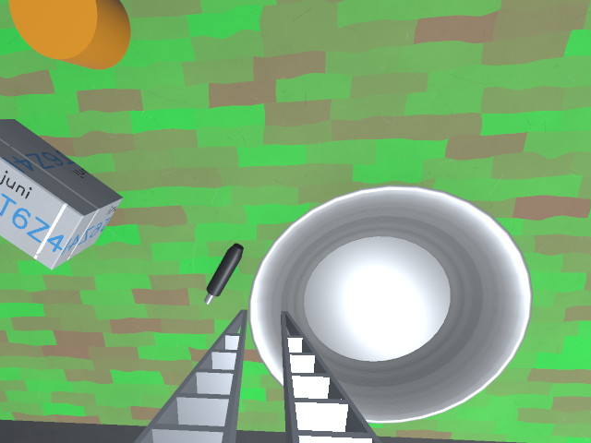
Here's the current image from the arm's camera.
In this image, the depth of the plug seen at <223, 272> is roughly 22 cm.
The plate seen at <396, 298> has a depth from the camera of 24 cm.
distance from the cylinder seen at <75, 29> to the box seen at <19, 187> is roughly 9 cm
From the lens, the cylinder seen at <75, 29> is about 15 cm away.
